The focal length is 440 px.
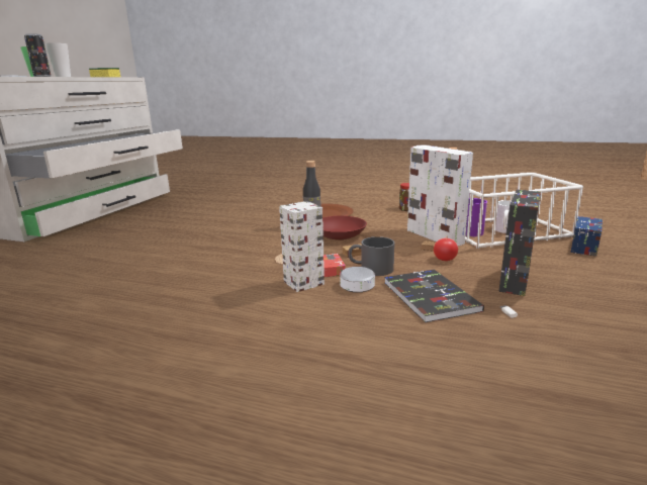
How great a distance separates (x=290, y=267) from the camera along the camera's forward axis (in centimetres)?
105.8

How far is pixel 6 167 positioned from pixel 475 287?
1.450 meters

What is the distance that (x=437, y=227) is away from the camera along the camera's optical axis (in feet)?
4.420

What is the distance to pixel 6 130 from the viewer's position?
1361 millimetres

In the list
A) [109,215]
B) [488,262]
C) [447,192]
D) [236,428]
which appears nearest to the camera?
[236,428]

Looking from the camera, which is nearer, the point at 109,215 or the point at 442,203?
the point at 442,203

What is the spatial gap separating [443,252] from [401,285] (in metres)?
0.214

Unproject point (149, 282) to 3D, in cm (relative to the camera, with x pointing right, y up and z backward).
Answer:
(-45.1, -10.3, -112.9)

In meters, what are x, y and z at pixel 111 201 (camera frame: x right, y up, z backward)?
(-0.831, 0.161, -1.714)

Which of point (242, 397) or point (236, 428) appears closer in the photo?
point (236, 428)

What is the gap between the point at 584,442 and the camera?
600 mm

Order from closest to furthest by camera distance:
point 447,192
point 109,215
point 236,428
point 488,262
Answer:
1. point 236,428
2. point 488,262
3. point 447,192
4. point 109,215

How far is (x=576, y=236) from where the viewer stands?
123.3 cm

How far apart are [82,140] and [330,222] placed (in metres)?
1.163

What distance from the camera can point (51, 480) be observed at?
0.562 m

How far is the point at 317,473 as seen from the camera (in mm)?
562

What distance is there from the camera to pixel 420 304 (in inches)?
37.36

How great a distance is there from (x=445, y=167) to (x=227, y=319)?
0.755m

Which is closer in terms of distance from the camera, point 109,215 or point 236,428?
point 236,428

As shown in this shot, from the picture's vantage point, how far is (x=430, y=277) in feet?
3.543

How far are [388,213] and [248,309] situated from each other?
848mm

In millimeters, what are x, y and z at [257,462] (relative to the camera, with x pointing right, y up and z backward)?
(-88, -292, -581)

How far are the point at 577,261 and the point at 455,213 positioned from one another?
347mm
